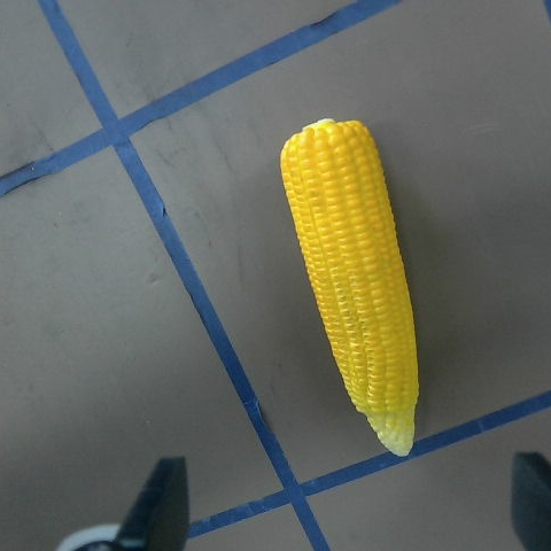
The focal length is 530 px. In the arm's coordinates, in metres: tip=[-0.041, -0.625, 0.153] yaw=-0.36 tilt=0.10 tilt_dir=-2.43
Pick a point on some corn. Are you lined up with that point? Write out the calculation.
Corn: at (330, 161)
Going straight down, the gripper lands at: (338, 346)
Gap right in the image: about -0.004 m
Gap up in the image: about 0.094 m
Image right, in the arm's axes = (cos(yaw), sin(yaw)) = (cos(-0.36), sin(-0.36)) = (0.936, -0.352)
Image up, in the arm's axes = (-sin(yaw), cos(yaw)) = (0.352, 0.936)
Move = gap right * image right + gap up * image up = -0.004 * (0.936, -0.352) + 0.094 * (0.352, 0.936) = (0.029, 0.089) m
New position = tip + move = (-0.041, -0.625) + (0.029, 0.089) = (-0.012, -0.536) m
Length of the move = sqrt(0.029^2 + 0.089^2) = 0.094 m
Lined up (within 0.02 m)? 0.094 >= 0.02, so no
